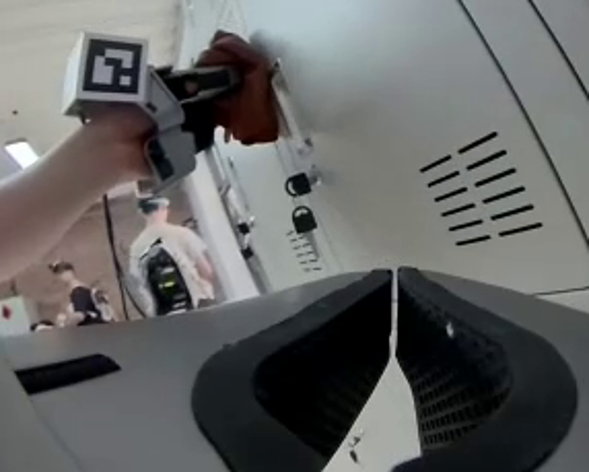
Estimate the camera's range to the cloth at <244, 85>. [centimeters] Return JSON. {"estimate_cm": 34.6}
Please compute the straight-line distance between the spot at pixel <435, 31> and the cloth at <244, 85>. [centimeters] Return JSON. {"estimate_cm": 26.3}
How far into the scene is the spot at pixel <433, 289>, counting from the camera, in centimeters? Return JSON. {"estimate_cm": 9.5}
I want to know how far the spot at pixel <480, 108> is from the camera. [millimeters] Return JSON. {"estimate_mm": 133}
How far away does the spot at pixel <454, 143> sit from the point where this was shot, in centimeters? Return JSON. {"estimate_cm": 15.9}
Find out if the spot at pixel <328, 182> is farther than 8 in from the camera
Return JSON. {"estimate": true}
